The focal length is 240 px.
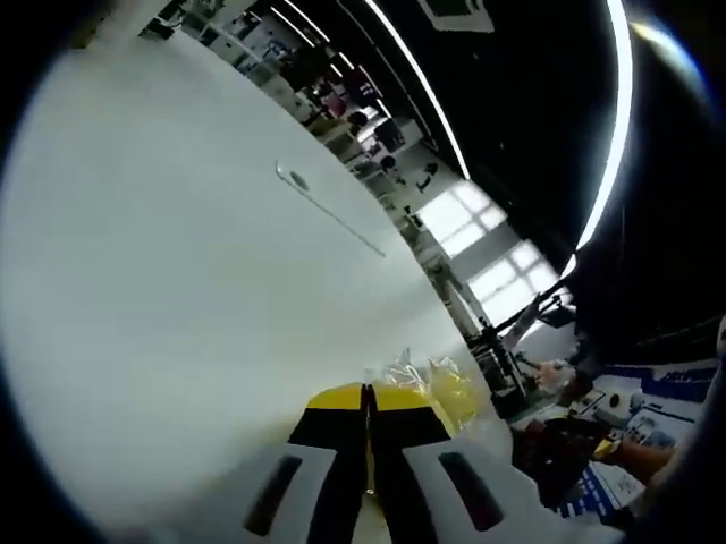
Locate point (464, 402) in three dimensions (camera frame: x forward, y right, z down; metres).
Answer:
(0.243, 0.117, 0.158)

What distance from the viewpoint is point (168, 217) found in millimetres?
104

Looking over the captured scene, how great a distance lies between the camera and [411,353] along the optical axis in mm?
299

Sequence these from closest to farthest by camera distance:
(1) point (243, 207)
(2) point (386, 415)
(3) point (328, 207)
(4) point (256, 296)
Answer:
(2) point (386, 415) → (4) point (256, 296) → (1) point (243, 207) → (3) point (328, 207)

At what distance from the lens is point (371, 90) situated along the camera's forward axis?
257.8 centimetres

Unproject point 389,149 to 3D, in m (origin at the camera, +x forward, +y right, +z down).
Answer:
(3.396, 0.343, -1.929)

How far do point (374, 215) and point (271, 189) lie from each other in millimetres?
548

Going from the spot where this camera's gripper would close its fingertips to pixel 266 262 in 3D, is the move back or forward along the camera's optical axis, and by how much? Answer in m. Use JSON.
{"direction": "forward", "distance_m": 0.044}

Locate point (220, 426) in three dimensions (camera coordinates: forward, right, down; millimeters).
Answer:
(71, -61, 64)

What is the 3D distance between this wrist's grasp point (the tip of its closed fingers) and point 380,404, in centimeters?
4.3

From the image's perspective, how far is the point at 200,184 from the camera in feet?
0.470

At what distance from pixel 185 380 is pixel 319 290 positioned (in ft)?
0.478

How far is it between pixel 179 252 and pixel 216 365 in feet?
0.215

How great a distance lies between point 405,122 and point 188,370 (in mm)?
7059

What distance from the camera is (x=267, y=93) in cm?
178.9

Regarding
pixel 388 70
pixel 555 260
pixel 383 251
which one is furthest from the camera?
pixel 388 70

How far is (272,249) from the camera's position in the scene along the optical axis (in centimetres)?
18.6

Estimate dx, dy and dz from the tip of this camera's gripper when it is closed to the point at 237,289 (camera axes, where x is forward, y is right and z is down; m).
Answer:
(0.005, -0.076, -0.040)

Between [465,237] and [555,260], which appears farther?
[465,237]

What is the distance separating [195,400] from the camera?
6.9 cm

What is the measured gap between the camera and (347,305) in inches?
9.42

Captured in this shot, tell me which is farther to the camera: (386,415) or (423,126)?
(423,126)

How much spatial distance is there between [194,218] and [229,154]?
126mm

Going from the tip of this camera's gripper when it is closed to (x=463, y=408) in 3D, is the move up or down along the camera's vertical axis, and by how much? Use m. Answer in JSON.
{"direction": "down", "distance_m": 0.113}

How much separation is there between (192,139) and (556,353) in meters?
5.042

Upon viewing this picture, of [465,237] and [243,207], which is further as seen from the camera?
[465,237]

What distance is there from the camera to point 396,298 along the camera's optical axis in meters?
0.397
